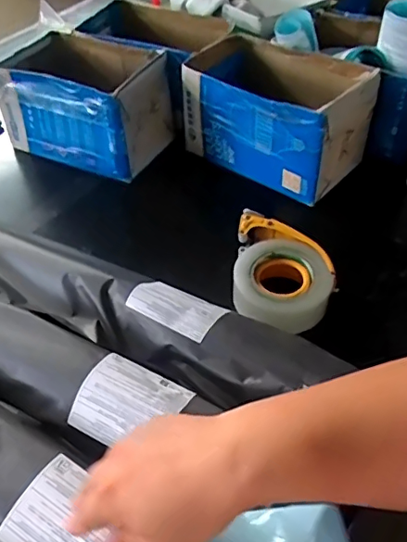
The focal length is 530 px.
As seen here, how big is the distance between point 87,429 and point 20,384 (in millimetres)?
95

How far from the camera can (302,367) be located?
1.723 feet

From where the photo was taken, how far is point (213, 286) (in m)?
1.12

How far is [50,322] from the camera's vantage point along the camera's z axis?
0.58m

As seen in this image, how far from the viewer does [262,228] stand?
2.436 feet

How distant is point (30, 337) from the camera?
0.57 m

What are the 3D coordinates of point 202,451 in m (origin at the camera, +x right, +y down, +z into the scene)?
(-0.001, 0.108, 0.313)

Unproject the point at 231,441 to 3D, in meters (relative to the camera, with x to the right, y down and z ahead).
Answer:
(0.017, 0.101, 0.311)

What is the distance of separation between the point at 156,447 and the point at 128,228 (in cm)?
78.8

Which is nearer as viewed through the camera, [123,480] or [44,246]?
[123,480]

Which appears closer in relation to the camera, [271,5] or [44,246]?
[44,246]

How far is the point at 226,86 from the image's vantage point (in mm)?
834

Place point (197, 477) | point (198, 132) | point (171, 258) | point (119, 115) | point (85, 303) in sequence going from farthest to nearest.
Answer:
point (171, 258) → point (198, 132) → point (119, 115) → point (85, 303) → point (197, 477)

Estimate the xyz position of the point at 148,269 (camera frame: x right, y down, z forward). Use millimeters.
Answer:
(-116, -4, 1117)

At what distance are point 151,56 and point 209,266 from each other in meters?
0.41

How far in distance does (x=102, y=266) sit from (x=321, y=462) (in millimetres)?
414

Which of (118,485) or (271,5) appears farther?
(271,5)

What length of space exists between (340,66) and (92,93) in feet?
1.32

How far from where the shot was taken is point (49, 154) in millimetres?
997

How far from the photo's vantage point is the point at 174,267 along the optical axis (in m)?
1.11

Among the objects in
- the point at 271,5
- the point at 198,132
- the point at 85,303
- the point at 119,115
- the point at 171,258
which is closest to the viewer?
the point at 85,303

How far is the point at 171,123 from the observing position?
1.00 m

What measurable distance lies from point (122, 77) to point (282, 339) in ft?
2.15
